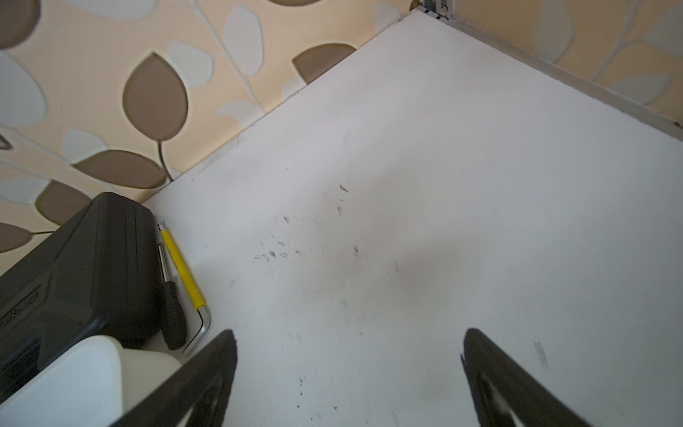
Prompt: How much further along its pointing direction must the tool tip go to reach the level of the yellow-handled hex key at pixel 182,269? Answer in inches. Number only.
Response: 5.9

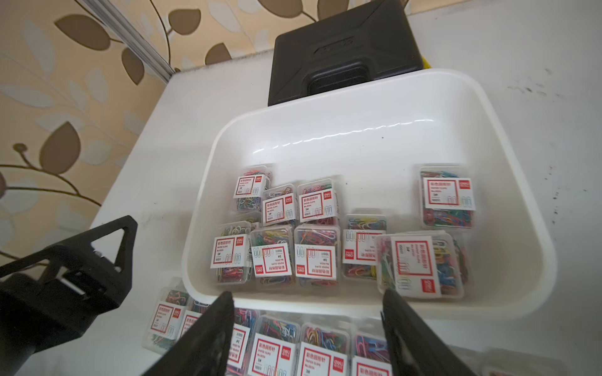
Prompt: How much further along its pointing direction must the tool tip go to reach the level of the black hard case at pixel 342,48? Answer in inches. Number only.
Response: 13.2

